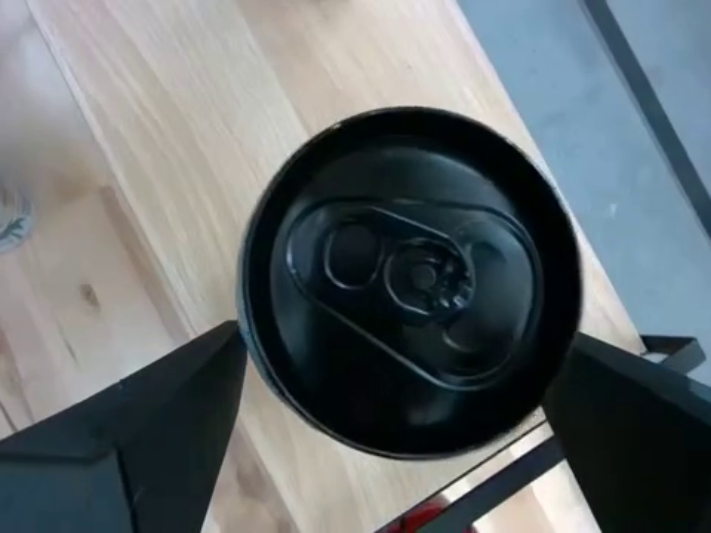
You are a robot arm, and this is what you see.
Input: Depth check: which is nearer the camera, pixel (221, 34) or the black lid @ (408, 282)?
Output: the black lid @ (408, 282)
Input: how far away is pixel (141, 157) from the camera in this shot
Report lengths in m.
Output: 0.222 metres
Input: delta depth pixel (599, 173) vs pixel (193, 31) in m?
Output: 1.162 metres
